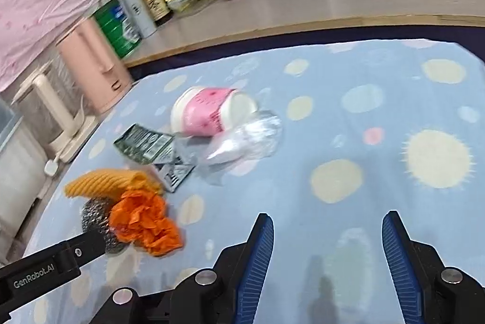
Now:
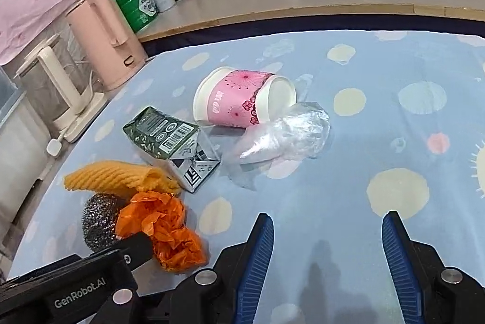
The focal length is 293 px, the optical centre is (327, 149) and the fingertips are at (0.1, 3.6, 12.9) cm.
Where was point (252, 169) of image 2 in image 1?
[220, 169]
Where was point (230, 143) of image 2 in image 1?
[202, 149]
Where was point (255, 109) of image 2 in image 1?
[219, 119]
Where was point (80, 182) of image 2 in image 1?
[79, 189]
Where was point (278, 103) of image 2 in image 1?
[240, 113]
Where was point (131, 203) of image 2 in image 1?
[121, 199]
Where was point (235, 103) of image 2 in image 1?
[204, 116]
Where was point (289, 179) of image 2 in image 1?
[249, 175]
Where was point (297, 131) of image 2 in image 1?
[254, 135]
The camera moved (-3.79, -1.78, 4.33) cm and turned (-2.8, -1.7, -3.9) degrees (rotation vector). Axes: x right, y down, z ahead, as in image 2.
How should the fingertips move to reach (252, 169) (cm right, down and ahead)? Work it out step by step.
Same point in image 1: (220, 169)
Lens distortion: too large to triangulate
Depth ≈ 25.2 cm
Right of the camera ≈ -6.6 cm
Down from the camera ≈ 1.8 cm
From the fingertips = (right, down, depth) − fingertips = (-6.6, 1.8, 25.2) − (0.1, 3.6, 12.9) = (-6.7, -1.8, 12.3) cm
Between the fingers? no
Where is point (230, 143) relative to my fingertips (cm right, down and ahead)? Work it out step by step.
Same point in image 1: (202, 149)
Lens distortion: too large to triangulate
Depth ≈ 28.0 cm
Right of the camera ≈ -9.6 cm
Down from the camera ≈ -0.6 cm
From the fingertips = (right, down, depth) − fingertips = (-9.6, -0.6, 28.0) − (0.1, 3.6, 12.9) = (-9.7, -4.2, 15.1) cm
Between the fingers? no
